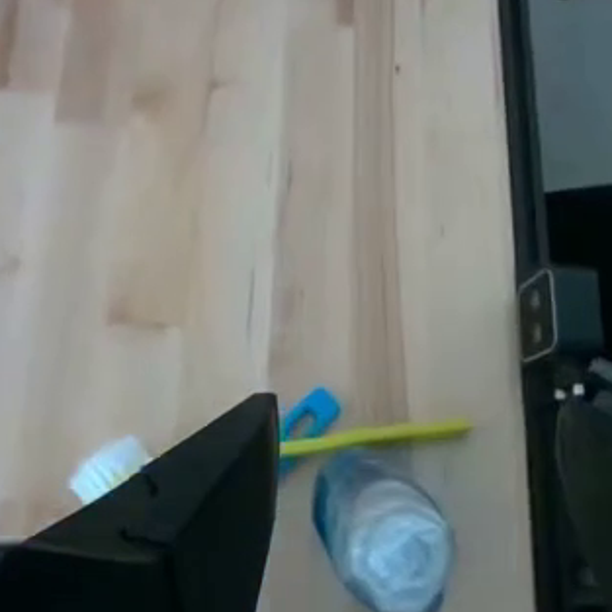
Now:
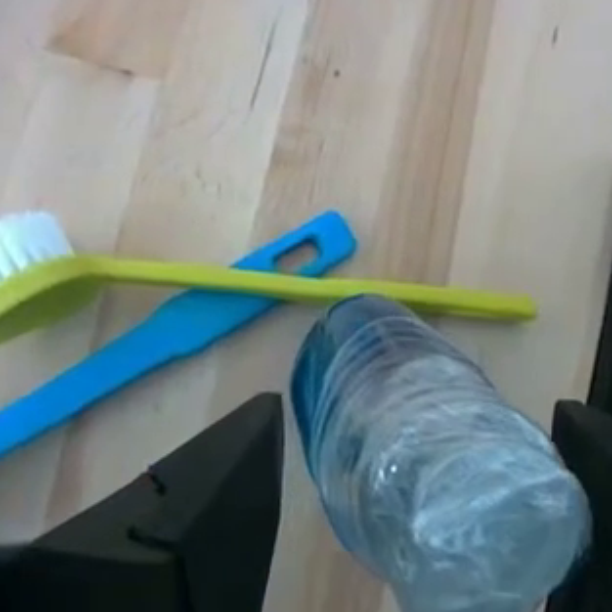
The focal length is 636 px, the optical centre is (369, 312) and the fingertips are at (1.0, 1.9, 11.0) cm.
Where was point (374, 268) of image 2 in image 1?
[356, 421]
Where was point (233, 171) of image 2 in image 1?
[245, 375]
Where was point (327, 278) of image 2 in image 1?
[324, 435]
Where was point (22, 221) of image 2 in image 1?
[116, 446]
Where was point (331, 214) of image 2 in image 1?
[318, 389]
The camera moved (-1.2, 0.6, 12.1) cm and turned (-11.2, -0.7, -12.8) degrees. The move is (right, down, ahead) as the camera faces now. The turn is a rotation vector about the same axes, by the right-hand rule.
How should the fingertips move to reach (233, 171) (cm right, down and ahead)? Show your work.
Same point in image 1: (245, 375)
Lens distortion: small
With the camera's turn undone = (245, 375) rotated by (11.2, 0.7, 12.8) degrees = (256, 223)
Disparity in y = 223 - 171 = 52 px
Pixels from centre = 223 - 312 = -89 px
Depth = (focal length * move down - pixels from centre * move ahead) / disparity = (636 * 0.6 - (-89) * 12.1) / 52 = (381.6 - (-1076.9)) / 52 = 1458.5 / 52 = 28.0 cm
Right of the camera = (x - centre x) * depth / focal length = (233 - 369) * 28.0 / 636 = -6.0 cm
Down from the camera = (y - centre y) * depth / focal length = (171 - 312) * 28.0 / 636 = -6.2 cm
Offset = (right, down, depth) - fingertips = (-6.0, -6.2, 28.0) - (1.0, 1.9, 11.0) = (-7.0, -8.1, 17.0) cm
Would the fingertips close on that exact spot? no
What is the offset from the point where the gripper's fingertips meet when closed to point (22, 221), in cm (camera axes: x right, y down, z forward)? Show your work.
Same point in image 1: (116, 446)
Lens distortion: small
With the camera's turn undone = (116, 446) rotated by (11.2, 0.7, 12.8) degrees = (119, 263)
Disparity in x = 119 - 22 = 97 px
Pixels from centre = 119 - 369 = -250 px
Depth = (focal length * move right - pixels from centre * move ahead) / disparity = (636 * (-1.2) - (-250) * 12.1) / 97 = (-763.2 - (-3025)) / 97 = 2261.8 / 97 = 23.3 cm
Right of the camera = (x - centre x) * depth / focal length = (22 - 369) * 23.3 / 636 = -12.7 cm
Down from the camera = (y - centre y) * depth / focal length = (221 - 312) * 23.3 / 636 = -3.3 cm
Offset = (right, down, depth) - fingertips = (-12.7, -3.3, 23.3) - (1.0, 1.9, 11.0) = (-13.7, -5.2, 12.3) cm
Would the fingertips close on that exact spot? no
